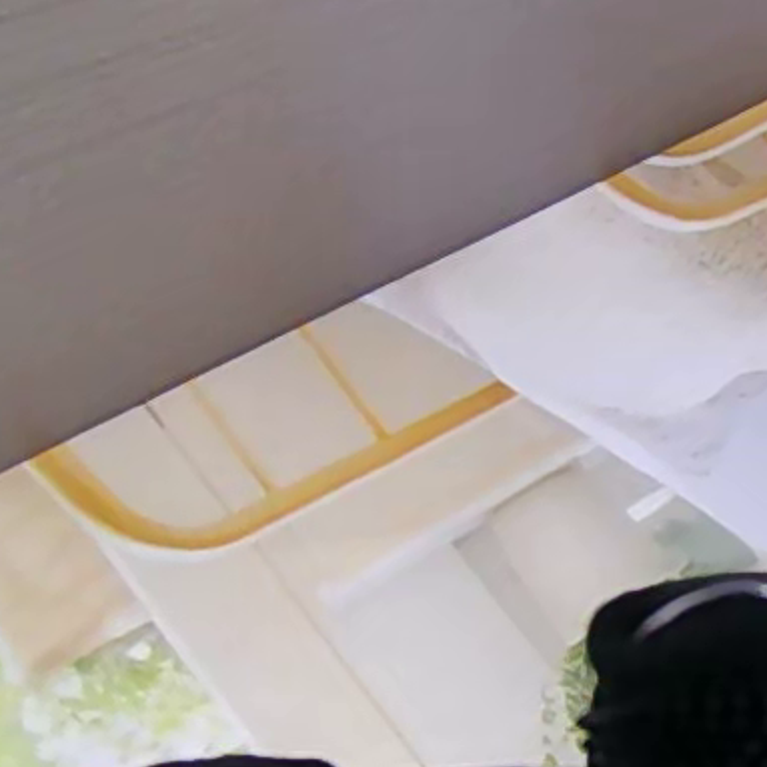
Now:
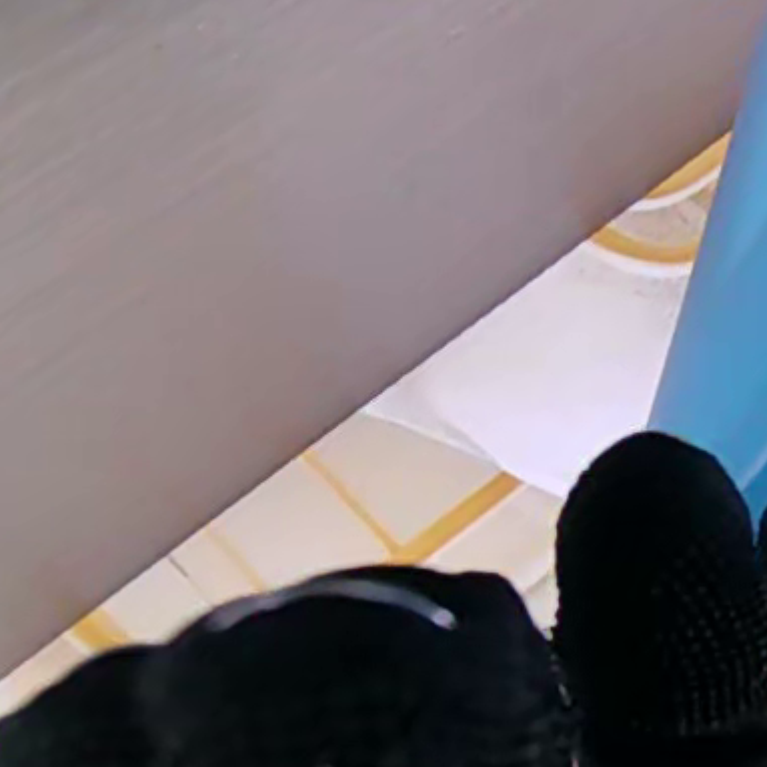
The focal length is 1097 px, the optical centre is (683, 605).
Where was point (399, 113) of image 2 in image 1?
out of view
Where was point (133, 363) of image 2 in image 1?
[210, 158]
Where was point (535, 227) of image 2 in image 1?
[566, 152]
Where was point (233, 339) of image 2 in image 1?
[297, 168]
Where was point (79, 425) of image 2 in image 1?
[138, 212]
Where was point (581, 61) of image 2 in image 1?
out of view
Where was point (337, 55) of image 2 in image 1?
out of view
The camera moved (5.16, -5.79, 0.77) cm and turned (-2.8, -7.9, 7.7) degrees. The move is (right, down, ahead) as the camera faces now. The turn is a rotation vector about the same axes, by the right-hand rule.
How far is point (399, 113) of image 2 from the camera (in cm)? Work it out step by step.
In image 1: out of view, so can't triangulate
Depth by eye ~ 31.8 cm
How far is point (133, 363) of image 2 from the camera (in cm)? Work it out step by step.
In image 1: (210, 158)
Lens distortion: small
Corrected for the turn = (210, 158) rotated by (2.8, 7.9, -7.7) degrees = (317, 175)
Disparity in y = 175 - 363 = -188 px
Pixels from centre = 175 - 605 = -430 px
Depth = (focal length * move down - pixels from centre * move ahead) / disparity = (1097 * (-5.79) - (-430) * 0.77) / (-188) = (-6351.63 - (-331.1)) / (-188) = -6020.53 / (-188) = 32.0 cm
